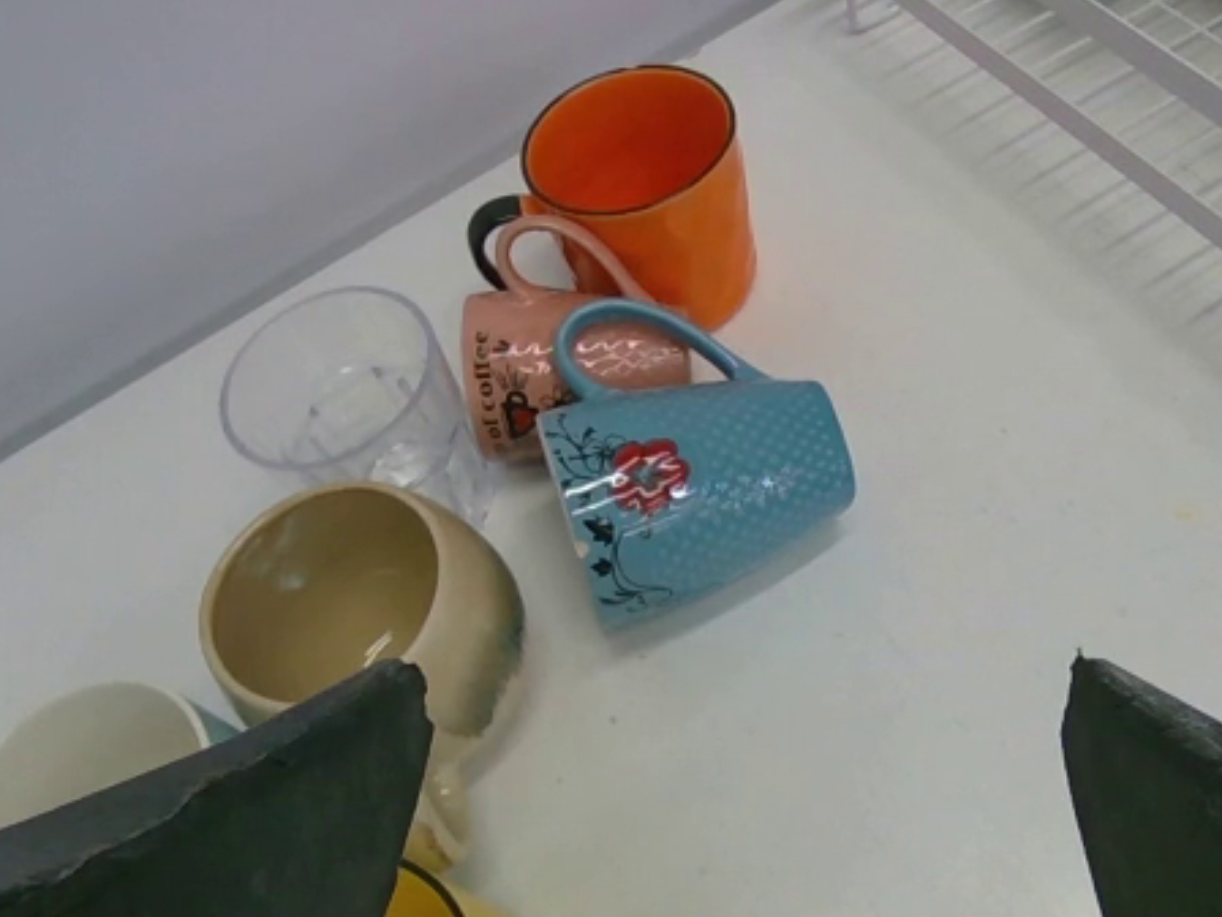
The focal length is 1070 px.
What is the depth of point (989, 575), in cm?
40.7
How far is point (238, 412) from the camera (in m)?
0.393
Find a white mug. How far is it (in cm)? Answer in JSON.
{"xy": [66, 744], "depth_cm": 32.8}
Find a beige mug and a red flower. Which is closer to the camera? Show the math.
Beige mug: at (363, 610), depth: about 40.5 cm
Red flower: at (646, 477), depth: about 35.9 cm
Depths: 35.9 < 40.5
Closer to the camera: red flower
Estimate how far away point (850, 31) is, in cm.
57.0
